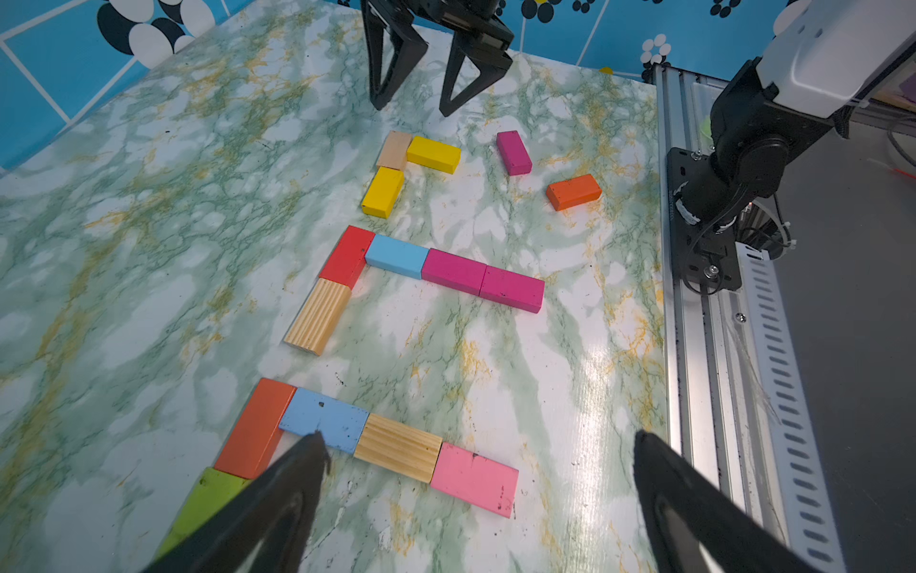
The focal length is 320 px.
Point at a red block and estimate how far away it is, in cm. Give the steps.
Location: (345, 263)
Edges: (336, 282), (363, 230)
Size in pixels = sqrt((363 - 336)^2 + (282 - 230)^2) = 59 px
Physical size ≈ 5.7 cm
Depth = focal length * physical size / size in pixels = 320 * 5.7 / 59 = 30.9 cm
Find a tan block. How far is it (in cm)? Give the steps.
Location: (396, 446)
Edges: (361, 434), (436, 461)
Size in pixels = sqrt((436 - 361)^2 + (461 - 434)^2) = 80 px
Physical size ≈ 5.9 cm
Depth = focal length * physical size / size in pixels = 320 * 5.9 / 80 = 23.6 cm
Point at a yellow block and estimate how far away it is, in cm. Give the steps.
Location: (431, 153)
Edges: (409, 147), (459, 162)
Size in pixels = sqrt((459 - 409)^2 + (162 - 147)^2) = 52 px
Physical size ≈ 6.4 cm
Depth = focal length * physical size / size in pixels = 320 * 6.4 / 52 = 39.4 cm
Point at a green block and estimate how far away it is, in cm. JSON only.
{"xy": [217, 486], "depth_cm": 21.9}
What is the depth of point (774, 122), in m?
0.266
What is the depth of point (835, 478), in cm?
26.7
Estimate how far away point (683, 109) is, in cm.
51.5
